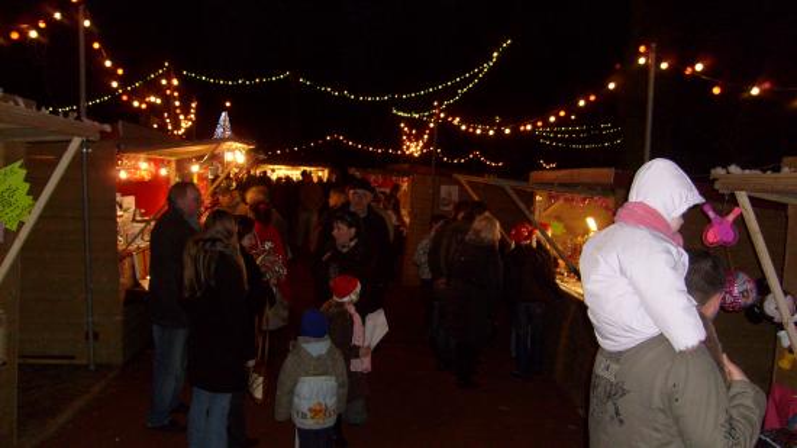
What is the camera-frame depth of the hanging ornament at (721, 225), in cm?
430.5
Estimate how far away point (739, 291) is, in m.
3.83
